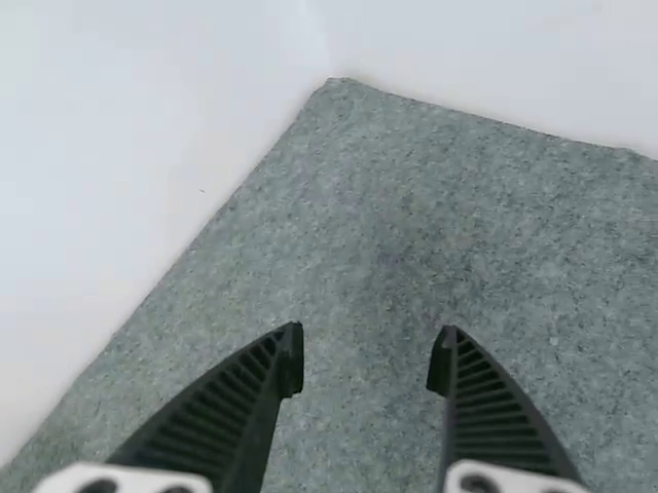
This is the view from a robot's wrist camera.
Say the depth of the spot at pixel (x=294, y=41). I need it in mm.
The spot at pixel (x=294, y=41) sits about 453 millimetres away.
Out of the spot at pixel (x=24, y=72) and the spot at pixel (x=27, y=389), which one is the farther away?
The spot at pixel (x=27, y=389).
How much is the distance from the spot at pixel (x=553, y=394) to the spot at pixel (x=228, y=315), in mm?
~251 millimetres
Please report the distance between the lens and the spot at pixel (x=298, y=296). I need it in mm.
About 378 millimetres from the camera.
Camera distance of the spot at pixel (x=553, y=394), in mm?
I'd say 289 millimetres.
